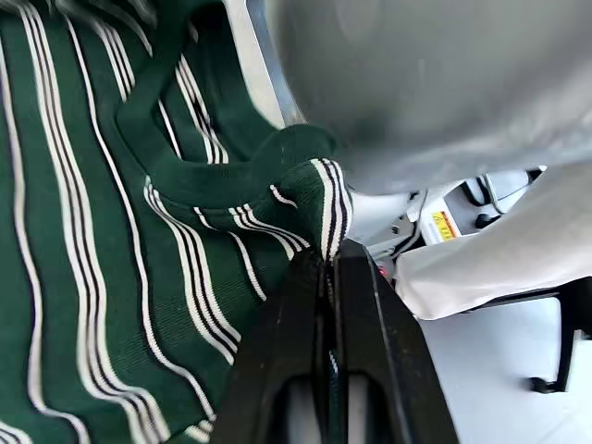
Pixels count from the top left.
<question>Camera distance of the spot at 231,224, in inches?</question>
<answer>about 4.2 in</answer>
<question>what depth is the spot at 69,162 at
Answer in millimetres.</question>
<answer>about 121 mm</answer>
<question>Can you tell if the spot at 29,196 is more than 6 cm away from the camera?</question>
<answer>yes</answer>
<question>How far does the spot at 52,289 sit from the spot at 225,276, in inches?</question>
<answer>about 2.4 in</answer>
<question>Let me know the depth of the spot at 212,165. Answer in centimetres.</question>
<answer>about 11.6 cm</answer>
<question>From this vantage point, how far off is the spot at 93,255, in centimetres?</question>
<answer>about 10.6 cm</answer>
